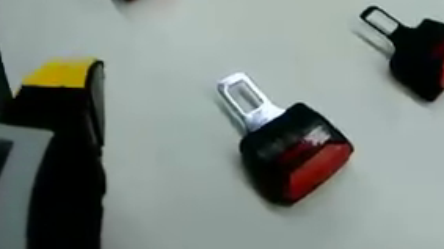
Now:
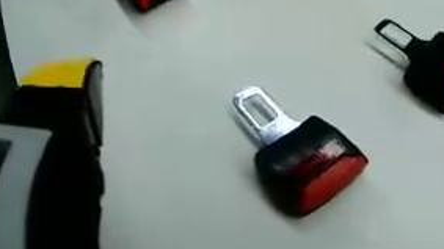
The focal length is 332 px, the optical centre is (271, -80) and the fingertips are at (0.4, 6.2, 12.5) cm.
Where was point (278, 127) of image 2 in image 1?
[263, 114]
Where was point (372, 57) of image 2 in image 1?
[358, 44]
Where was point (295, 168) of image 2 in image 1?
[280, 155]
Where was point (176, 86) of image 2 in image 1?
[162, 73]
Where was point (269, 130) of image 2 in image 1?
[253, 117]
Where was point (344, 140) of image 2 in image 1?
[329, 127]
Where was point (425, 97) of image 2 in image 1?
[411, 85]
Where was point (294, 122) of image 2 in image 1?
[278, 109]
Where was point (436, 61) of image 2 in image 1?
[423, 49]
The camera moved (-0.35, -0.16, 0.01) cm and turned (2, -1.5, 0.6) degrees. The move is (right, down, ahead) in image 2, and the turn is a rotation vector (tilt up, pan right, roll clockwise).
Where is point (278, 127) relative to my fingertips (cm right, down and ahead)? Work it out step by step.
In image 1: (263, 114)
Lens distortion: too large to triangulate
Depth by eye ≈ 16.8 cm
Right of the camera ≈ 0.4 cm
Down from the camera ≈ 12.2 cm
Offset = (right, down, depth) − fingertips = (0.4, 12.2, 16.8) − (0.4, 6.2, 12.5) = (0.0, 6.0, 4.3) cm
Would the fingertips close on that exact spot? no
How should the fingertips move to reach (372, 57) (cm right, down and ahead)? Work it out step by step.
In image 1: (358, 44)
Lens distortion: too large to triangulate
Depth by eye ≈ 22.2 cm
Right of the camera ≈ 7.5 cm
Down from the camera ≈ 10.1 cm
Offset = (right, down, depth) − fingertips = (7.5, 10.1, 22.2) − (0.4, 6.2, 12.5) = (7.1, 3.9, 9.7) cm
Would the fingertips close on that exact spot? no
